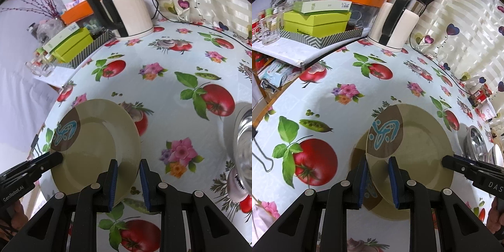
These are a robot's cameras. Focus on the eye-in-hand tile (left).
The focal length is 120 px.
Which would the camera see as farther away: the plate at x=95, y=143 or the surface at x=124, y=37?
the surface at x=124, y=37
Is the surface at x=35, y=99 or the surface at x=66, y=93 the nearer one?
the surface at x=66, y=93
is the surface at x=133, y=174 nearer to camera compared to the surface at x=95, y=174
yes
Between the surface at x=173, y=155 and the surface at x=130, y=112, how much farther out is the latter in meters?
around 0.05 m
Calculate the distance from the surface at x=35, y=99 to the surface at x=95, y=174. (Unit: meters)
around 1.07 m
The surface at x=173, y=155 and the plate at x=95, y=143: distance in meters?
around 0.11 m
